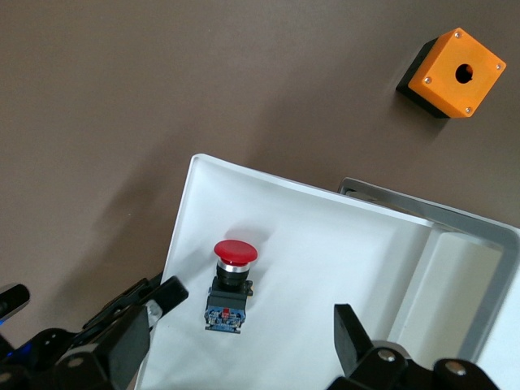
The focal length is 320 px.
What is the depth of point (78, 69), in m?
0.390
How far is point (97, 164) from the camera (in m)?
0.417
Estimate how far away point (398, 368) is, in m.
0.097
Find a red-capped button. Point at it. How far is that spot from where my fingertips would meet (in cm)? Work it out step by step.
Where the fingertips would meet: at (241, 310), depth ≈ 16.4 cm
Red-capped button: at (236, 252), depth ≈ 26.8 cm
Forward = object depth - fingertip depth = 26.8 - 16.4 = 10.4 cm
Right of the fingertips ≈ -1.1 cm
Down from the fingertips ≈ -1.2 cm
Straight-line distance = √(forward² + right² + down²) = √(10.4² + (-1.1)² + (-1.2)²) = 10.5 cm
